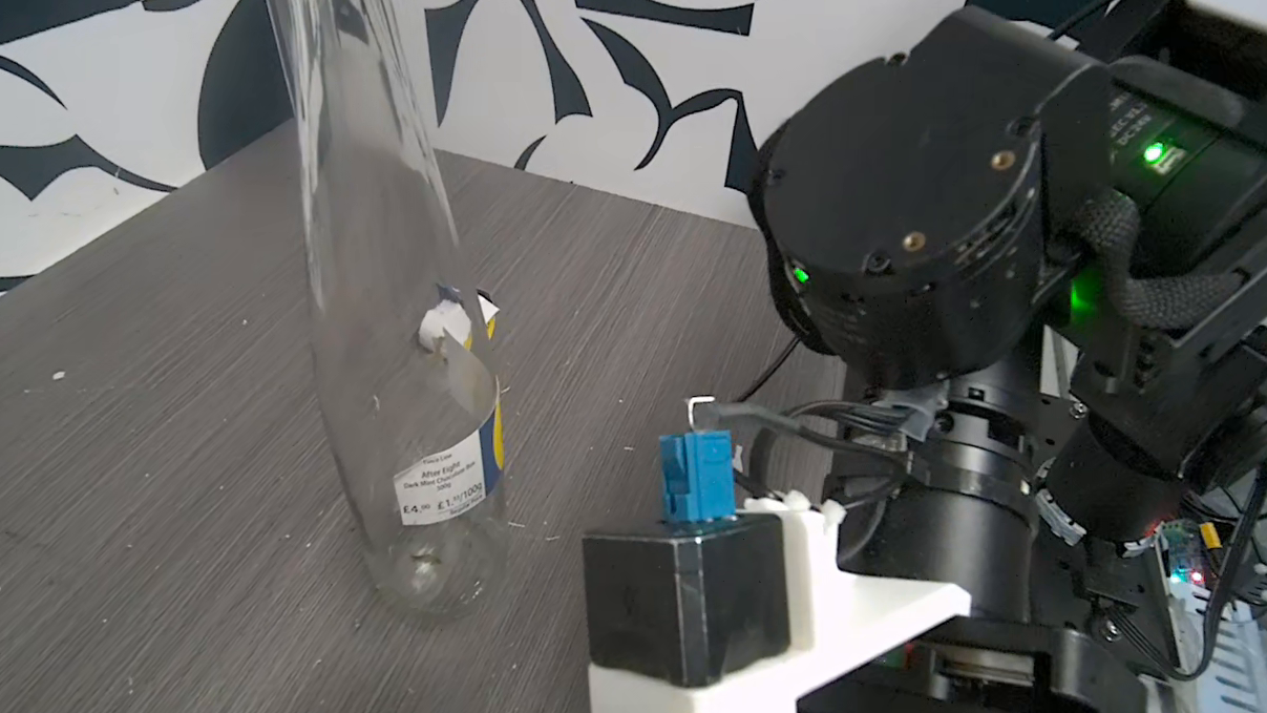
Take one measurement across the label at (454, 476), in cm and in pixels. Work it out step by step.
True size ≈ 5.2 cm
Edges: (400, 514), (502, 445)
Apparent size = √((502 − 400)² + (514 − 445)²) = 123 px
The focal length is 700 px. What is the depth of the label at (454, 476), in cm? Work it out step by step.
Distance from the camera = focal length × true size / apparent size = 700 × 5.2 / 123 = 29.6 cm
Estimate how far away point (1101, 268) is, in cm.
18.3
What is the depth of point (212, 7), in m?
0.660
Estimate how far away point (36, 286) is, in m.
0.539
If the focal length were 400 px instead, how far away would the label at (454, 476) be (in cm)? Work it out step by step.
Distance from the camera = focal length × true size / apparent size = 400 × 5.2 / 123 = 16.9 cm
